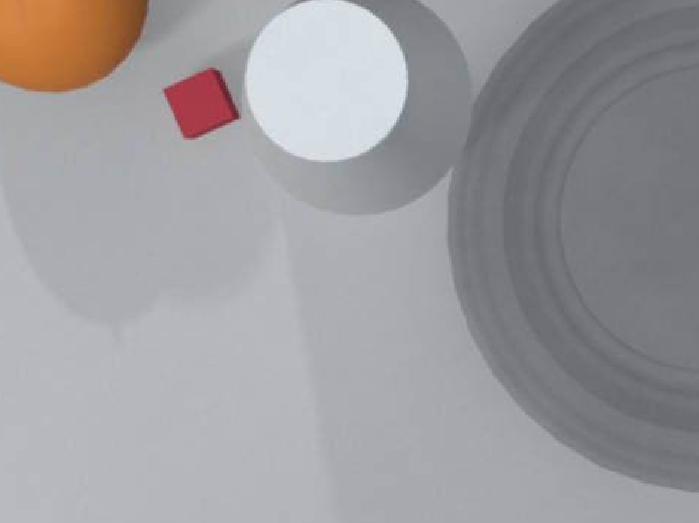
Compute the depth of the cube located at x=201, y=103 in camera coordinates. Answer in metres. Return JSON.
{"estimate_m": 0.449}
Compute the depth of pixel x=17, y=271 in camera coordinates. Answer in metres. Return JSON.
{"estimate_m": 0.478}
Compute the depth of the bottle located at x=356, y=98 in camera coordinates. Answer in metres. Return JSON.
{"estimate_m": 0.234}
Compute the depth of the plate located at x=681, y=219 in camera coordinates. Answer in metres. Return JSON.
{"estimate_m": 0.456}
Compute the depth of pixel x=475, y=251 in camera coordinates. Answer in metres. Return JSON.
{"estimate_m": 0.448}
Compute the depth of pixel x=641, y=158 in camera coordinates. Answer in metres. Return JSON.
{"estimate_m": 0.455}
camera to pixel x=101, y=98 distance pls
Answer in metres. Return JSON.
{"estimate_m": 0.470}
